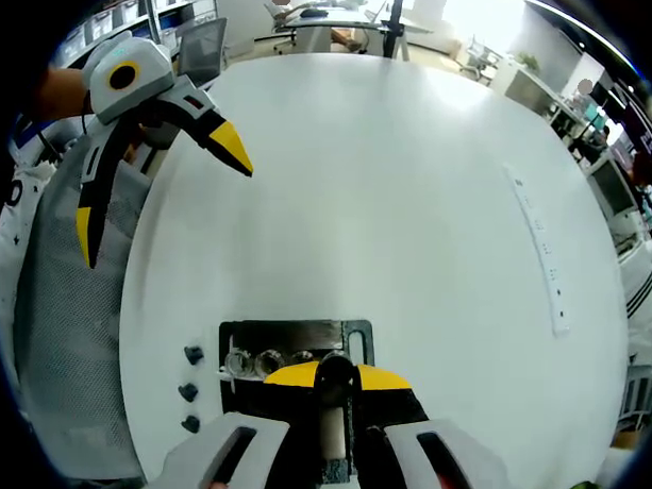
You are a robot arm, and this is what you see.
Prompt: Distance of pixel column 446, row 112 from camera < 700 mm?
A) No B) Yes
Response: B)

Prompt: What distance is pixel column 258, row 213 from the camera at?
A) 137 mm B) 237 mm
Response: B)

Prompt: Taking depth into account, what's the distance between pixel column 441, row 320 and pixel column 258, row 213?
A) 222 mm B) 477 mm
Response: A)

